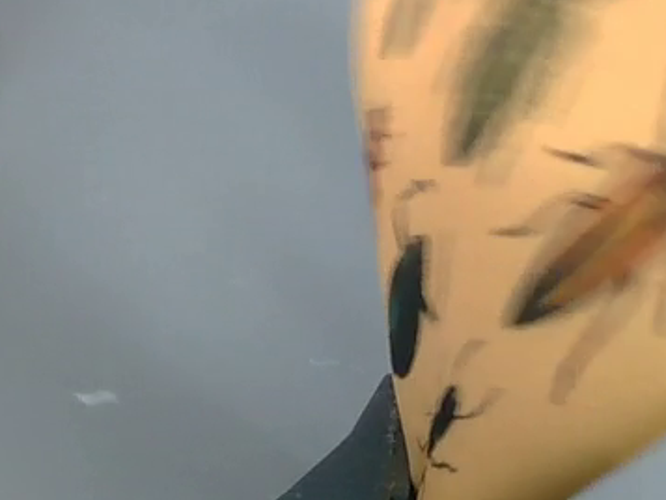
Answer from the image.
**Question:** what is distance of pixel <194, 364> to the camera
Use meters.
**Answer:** About 0.265 meters

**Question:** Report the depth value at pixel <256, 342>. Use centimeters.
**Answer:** About 27.0 centimeters

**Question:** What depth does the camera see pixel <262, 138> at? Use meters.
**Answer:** About 0.309 meters

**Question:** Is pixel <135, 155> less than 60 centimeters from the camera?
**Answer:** Yes

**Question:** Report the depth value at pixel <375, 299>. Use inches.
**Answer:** About 11.0 inches

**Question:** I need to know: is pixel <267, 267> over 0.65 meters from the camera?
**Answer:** No

